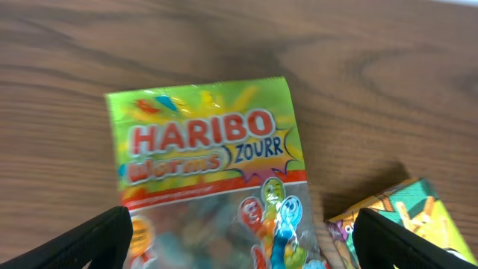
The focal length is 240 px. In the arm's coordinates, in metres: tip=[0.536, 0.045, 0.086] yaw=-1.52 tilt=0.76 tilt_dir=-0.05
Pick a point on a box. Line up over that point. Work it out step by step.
Box: at (408, 204)
Going straight down, the gripper lands at: (228, 216)
Offset right in the picture ≈ 0.127 m
Offset up in the picture ≈ 0.009 m
Picture right, in the arm's axes = (cos(yaw), sin(yaw)) = (cos(-1.52), sin(-1.52)) = (0.051, -0.999)
Picture up, in the arm's axes = (-sin(yaw), cos(yaw)) = (0.999, 0.051)
Move = offset right · picture right + offset up · picture up = 0.127 · (0.051, -0.999) + 0.009 · (0.999, 0.051) = (0.015, -0.126) m
Goal = tip + move = (0.536, 0.045) + (0.015, -0.126) = (0.551, -0.081) m
Length of the move = √(0.015² + (-0.126)²) = 0.127 m
Already lined up (within 0.02 m)? 0.127 ≥ 0.02, so no
